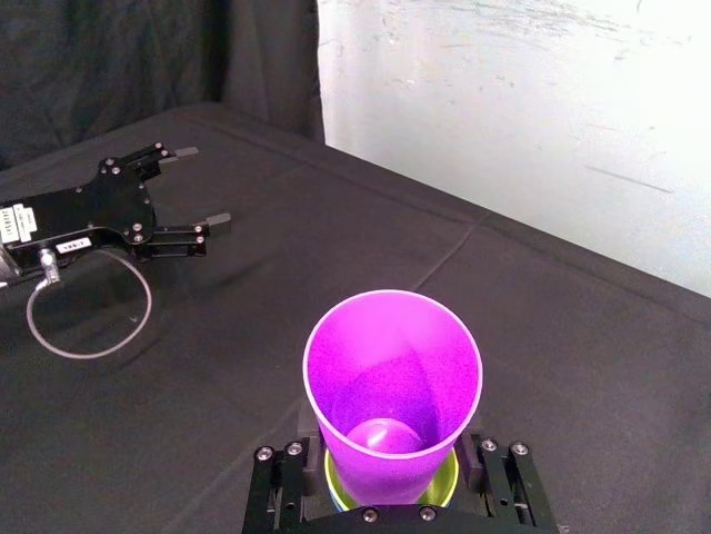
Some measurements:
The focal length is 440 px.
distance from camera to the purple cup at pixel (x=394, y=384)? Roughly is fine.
Approximately 19 cm
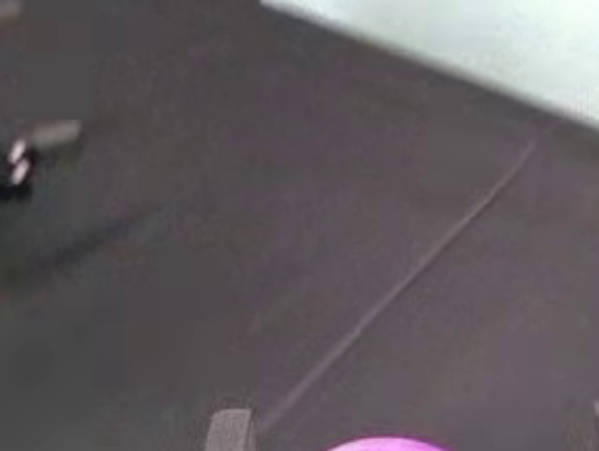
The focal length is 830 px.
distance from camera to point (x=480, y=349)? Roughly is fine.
Approximately 38 cm
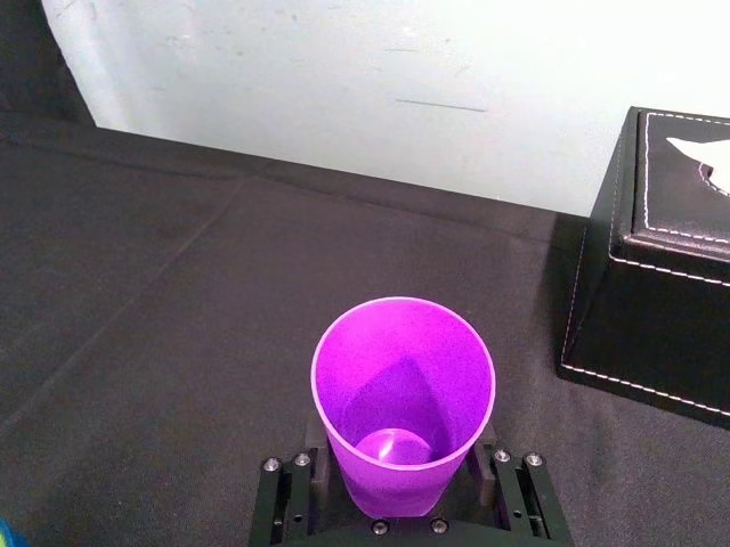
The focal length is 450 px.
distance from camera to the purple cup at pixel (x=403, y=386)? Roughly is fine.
Approximately 18 cm
